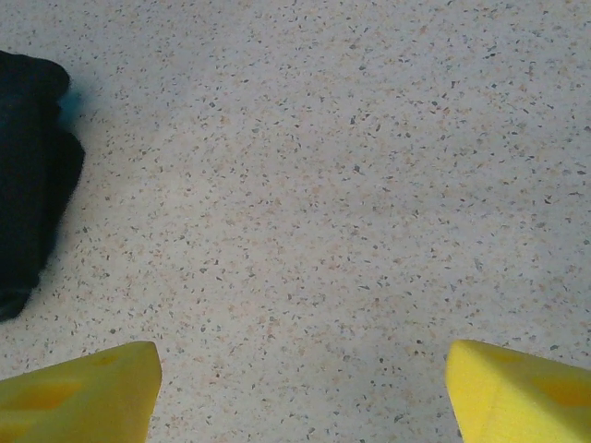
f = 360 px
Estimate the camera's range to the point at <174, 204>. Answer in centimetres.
Close to 23.6 cm.

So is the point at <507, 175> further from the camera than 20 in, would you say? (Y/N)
N

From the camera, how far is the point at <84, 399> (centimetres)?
6.4 cm.

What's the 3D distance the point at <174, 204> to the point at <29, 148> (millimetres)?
About 105 mm, straight-line.

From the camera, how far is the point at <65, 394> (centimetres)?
Maybe 7.1 cm.

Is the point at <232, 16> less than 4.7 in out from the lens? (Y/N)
N

